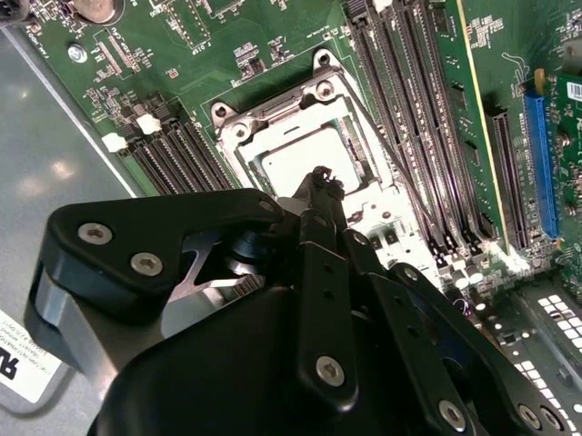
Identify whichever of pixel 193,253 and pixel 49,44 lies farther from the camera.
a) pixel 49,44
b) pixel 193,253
a)
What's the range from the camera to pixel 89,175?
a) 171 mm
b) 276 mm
a)
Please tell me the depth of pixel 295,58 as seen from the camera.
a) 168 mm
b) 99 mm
a)
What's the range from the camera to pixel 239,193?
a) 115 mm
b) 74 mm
a)
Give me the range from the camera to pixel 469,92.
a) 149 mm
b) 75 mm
a)
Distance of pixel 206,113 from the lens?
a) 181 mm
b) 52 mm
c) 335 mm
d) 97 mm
a)
